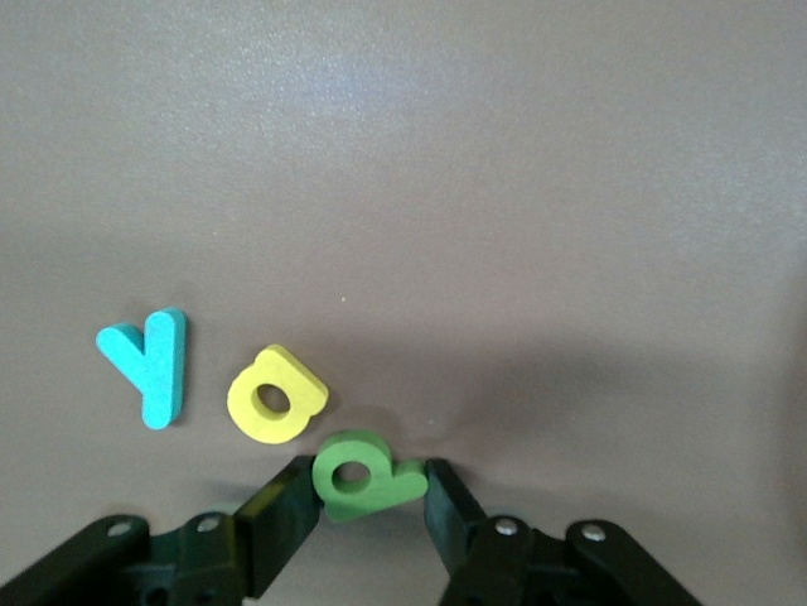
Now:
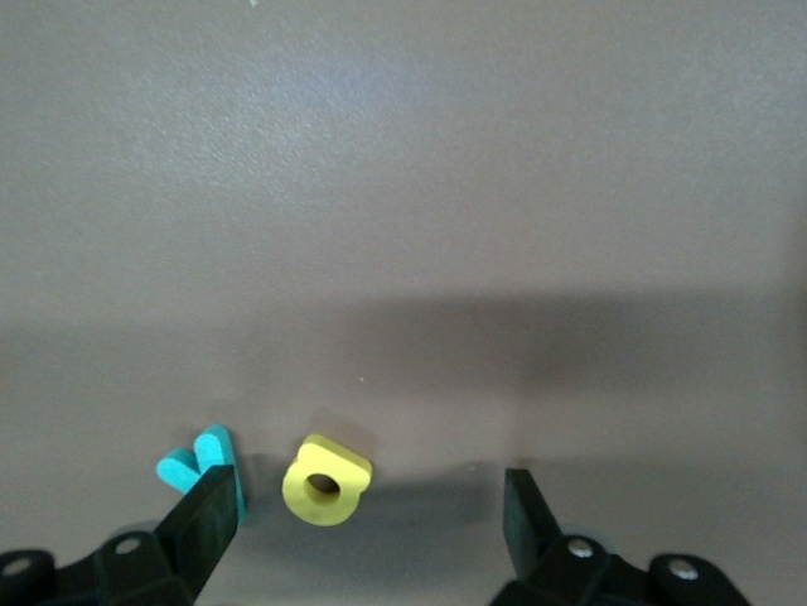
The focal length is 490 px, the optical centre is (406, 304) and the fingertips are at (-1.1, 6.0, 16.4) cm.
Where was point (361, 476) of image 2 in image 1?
[316, 398]
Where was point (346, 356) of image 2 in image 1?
[331, 274]
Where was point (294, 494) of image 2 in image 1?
[239, 400]
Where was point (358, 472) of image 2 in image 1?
[314, 394]
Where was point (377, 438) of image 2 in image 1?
[341, 367]
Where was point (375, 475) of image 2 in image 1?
[330, 404]
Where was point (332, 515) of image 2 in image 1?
[274, 432]
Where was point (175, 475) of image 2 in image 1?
[117, 350]
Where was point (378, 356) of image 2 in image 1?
[367, 280]
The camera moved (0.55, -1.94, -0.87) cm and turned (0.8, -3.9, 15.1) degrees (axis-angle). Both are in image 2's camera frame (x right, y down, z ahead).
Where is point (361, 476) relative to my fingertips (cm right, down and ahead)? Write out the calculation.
In image 1: (316, 398)
Lens distortion: small
Without the rotation = (316, 398) rotated by (-0.8, 3.9, -15.1) degrees = (378, 420)
Shift in y = 420 - 476 = -56 px
Pixels from centre = 420 - 304 = 116 px
Depth = (focal length · move down - pixels from centre · move ahead) / shift = (490 · (-1.94) - 116 · (-0.87)) / (-56) = (-950.6 - (-100.92)) / (-56) = -849.68 / (-56) = 15.2 cm
Right of the camera = (x - centre x) · depth / focal length = (361 - 406) · 15.2 / 490 = -1.4 cm
Down from the camera = (y - centre y) · depth / focal length = (476 - 304) · 15.2 / 490 = 5.3 cm
From the fingertips = (right, down, depth) - fingertips = (-1.4, 5.3, 15.2) - (-1.1, 6.0, 16.4) = (-0.3, -0.7, -1.2) cm
Between the fingers? yes
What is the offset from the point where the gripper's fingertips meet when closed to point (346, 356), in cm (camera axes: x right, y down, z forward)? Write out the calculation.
In image 1: (331, 274)
Lens distortion: small
Without the rotation = (331, 274) rotated by (-0.8, 3.9, -15.1) degrees = (360, 297)
Shift in y = 297 - 356 = -59 px
Pixels from centre = 297 - 304 = -7 px
Depth = (focal length · move down - pixels from centre · move ahead) / shift = (490 · (-1.94) - (-7) · (-0.87)) / (-59) = (-950.6 - 6.09) / (-59) = -956.69 / (-59) = 16.2 cm
Right of the camera = (x - centre x) · depth / focal length = (346 - 406) · 16.2 / 490 = -2.0 cm
Down from the camera = (y - centre y) · depth / focal length = (356 - 304) · 16.2 / 490 = 1.7 cm
From the fingertips = (right, down, depth) - fingertips = (-2.0, 1.7, 16.2) - (-1.1, 6.0, 16.4) = (-0.9, -4.3, -0.2) cm
Between the fingers? no
